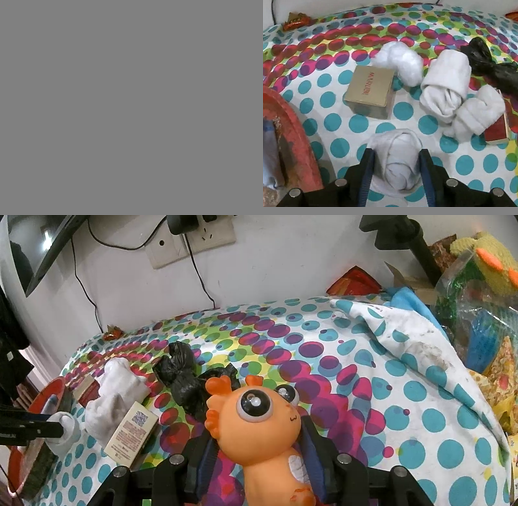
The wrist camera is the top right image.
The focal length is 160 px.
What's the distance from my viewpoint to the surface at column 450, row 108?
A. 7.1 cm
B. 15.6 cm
B. 15.6 cm
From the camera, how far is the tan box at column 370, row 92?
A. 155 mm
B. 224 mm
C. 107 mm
A. 155 mm
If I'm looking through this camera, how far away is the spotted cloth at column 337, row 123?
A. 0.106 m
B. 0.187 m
B. 0.187 m
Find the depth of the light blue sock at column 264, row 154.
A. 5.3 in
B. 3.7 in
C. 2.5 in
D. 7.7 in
A. 5.3 in
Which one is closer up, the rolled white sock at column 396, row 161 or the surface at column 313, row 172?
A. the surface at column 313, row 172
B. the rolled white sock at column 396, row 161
B. the rolled white sock at column 396, row 161
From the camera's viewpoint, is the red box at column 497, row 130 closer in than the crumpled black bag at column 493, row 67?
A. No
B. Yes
B. Yes
